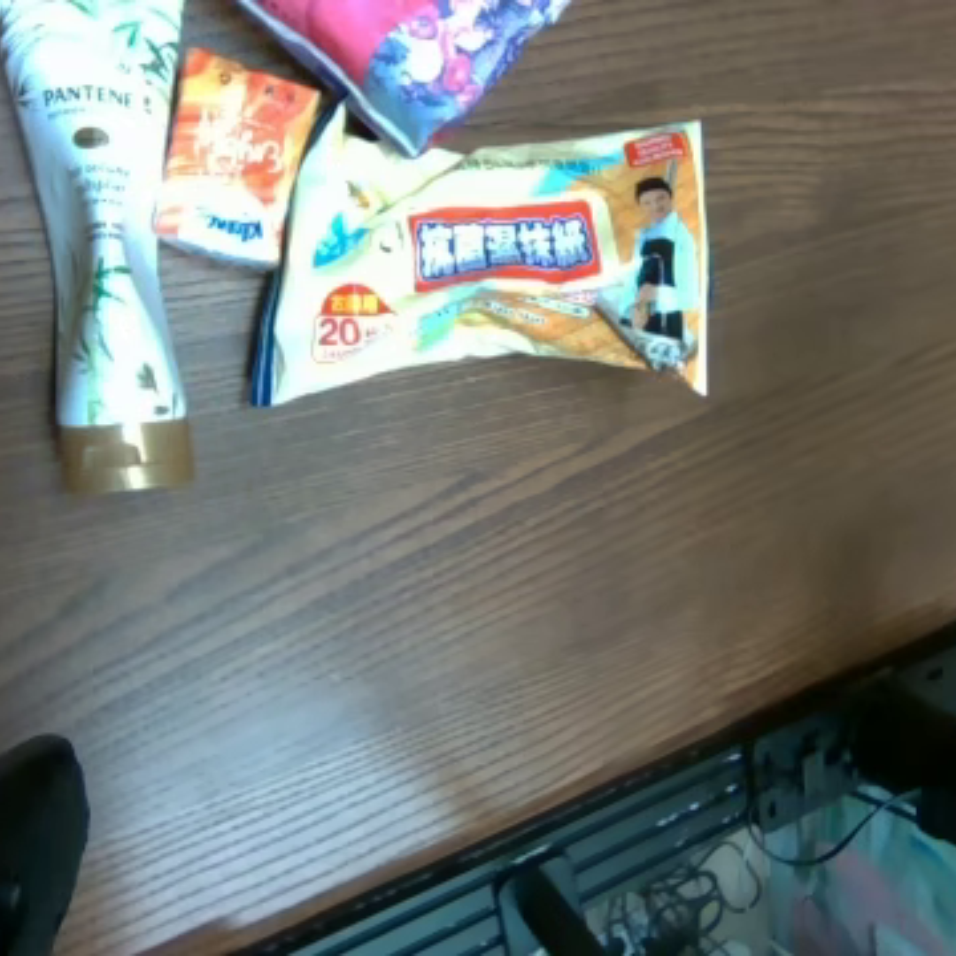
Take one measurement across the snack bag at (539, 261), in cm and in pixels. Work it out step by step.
Real size ≈ 18.9 cm
Endpoints: (285, 255), (708, 265)
Apparent size = √((708 - 285)² + (265 - 255)²) = 423 px
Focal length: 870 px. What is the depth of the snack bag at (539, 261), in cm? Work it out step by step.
Distance from the camera = focal length · real size / apparent size = 870 · 18.9 / 423 = 38.9 cm
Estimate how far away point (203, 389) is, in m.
0.38
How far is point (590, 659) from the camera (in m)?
0.49
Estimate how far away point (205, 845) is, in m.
0.41
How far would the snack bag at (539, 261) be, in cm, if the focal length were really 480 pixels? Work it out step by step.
Distance from the camera = focal length · real size / apparent size = 480 · 18.9 / 423 = 21.4 cm
